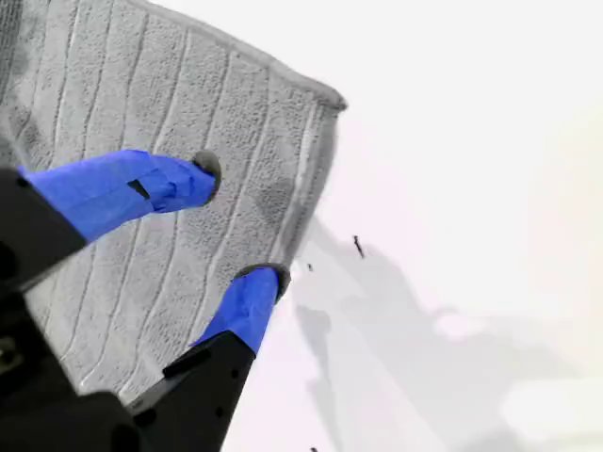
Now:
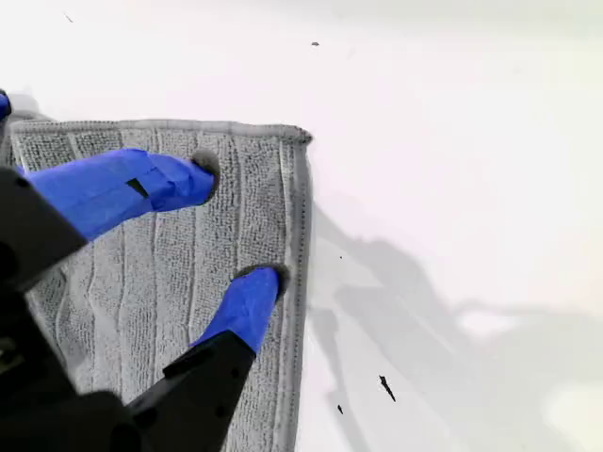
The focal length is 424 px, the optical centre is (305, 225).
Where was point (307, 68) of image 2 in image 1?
out of view
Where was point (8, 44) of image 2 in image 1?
out of view
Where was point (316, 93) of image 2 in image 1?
out of view
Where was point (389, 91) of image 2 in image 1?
out of view
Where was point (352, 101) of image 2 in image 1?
out of view
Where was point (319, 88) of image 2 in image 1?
out of view
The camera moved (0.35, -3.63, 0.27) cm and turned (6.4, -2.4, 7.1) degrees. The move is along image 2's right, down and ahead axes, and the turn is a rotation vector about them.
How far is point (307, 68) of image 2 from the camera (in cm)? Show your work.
Match in image 1: out of view, so can't triangulate
Estimated depth ≈ 16.4 cm
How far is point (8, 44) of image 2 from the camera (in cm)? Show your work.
Match in image 1: out of view, so can't triangulate
Estimated depth ≈ 25.9 cm
